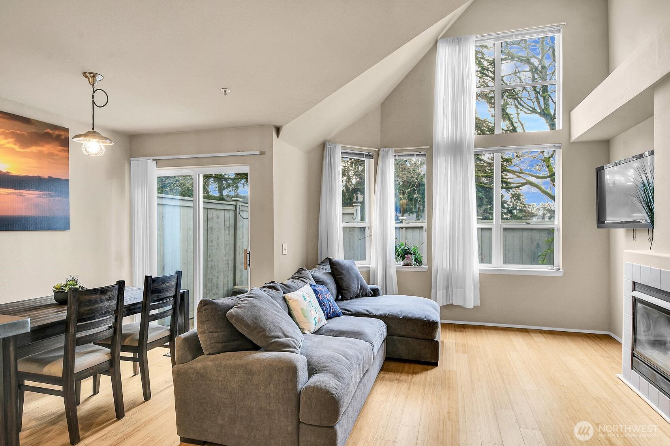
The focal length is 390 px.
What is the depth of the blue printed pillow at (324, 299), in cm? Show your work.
Edge pixels: (319, 284), (334, 317)
Physical size ~ 33.9 cm
Size in the image = sqrt((334 - 319)**2 + (317 - 284)**2) = 36 px
Distance = focal length * physical size / size in the image = 390 * 33.9 / 36 = 367.2 cm
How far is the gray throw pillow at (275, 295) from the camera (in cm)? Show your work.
Edge pixels: (260, 286), (289, 313)
Physical size ~ 30.5 cm
Size in the image = sqrt((289 - 260)**2 + (313 - 286)**2) = 40 px
Distance = focal length * physical size / size in the image = 390 * 30.5 / 40 = 297.4 cm
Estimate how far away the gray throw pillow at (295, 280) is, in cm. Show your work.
Edge pixels: (281, 287), (310, 274)
Physical size ~ 29.8 cm
Size in the image = sqrt((310 - 281)**2 + (287 - 274)**2) = 32 px
Distance = focal length * physical size / size in the image = 390 * 29.8 / 32 = 363.2 cm
